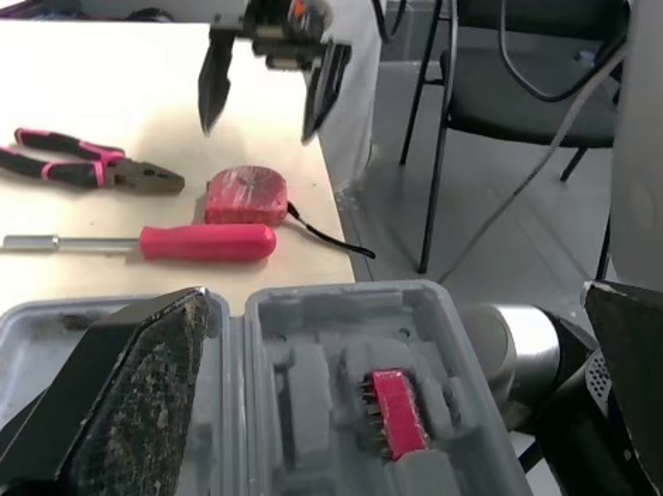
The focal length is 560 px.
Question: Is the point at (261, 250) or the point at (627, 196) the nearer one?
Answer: point at (627, 196)

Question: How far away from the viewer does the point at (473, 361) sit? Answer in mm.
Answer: 287

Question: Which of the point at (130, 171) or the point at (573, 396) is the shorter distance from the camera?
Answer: point at (573, 396)

